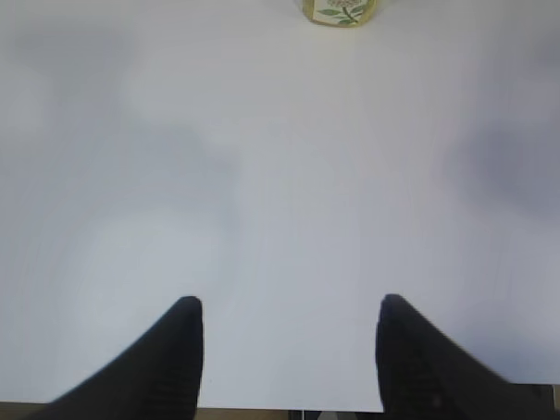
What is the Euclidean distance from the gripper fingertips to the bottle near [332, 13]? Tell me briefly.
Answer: About 30.7 cm.
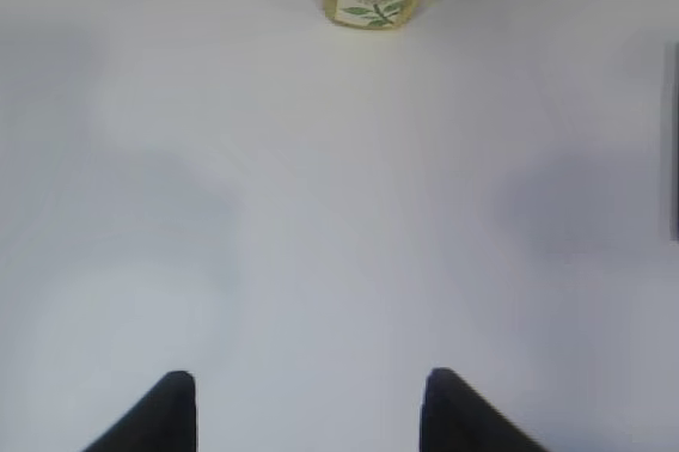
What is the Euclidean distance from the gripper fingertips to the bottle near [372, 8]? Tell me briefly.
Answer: About 30.1 cm.
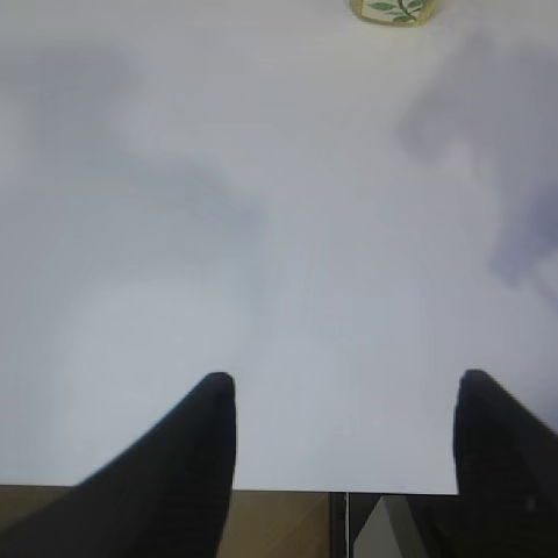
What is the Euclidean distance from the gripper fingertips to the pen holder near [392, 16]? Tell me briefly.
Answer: About 32.9 cm.
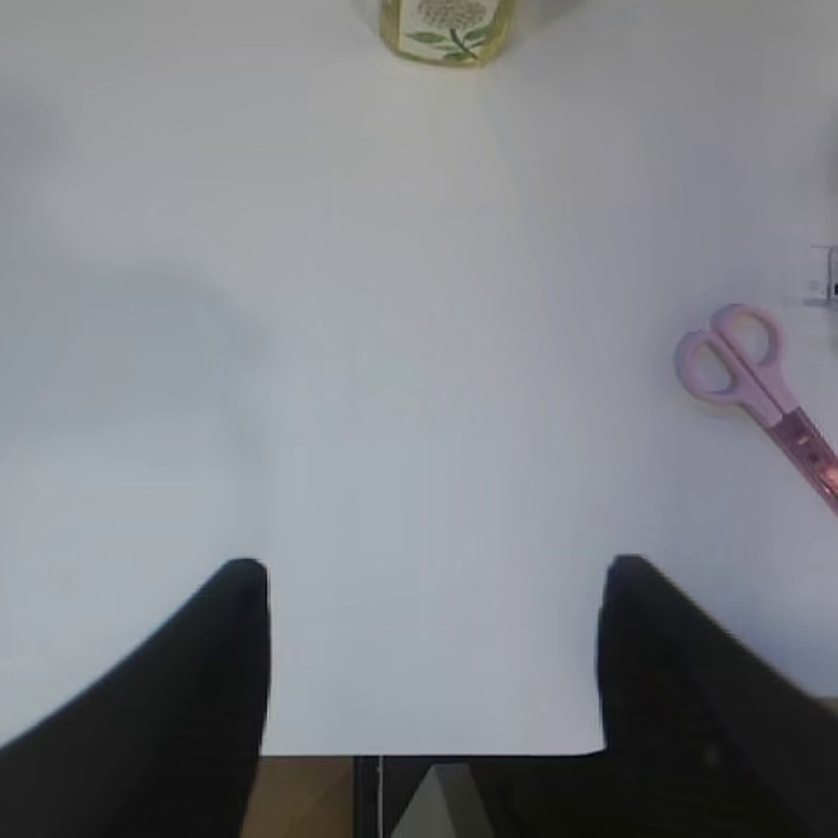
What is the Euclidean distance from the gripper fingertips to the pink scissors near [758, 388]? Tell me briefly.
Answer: About 32.2 cm.
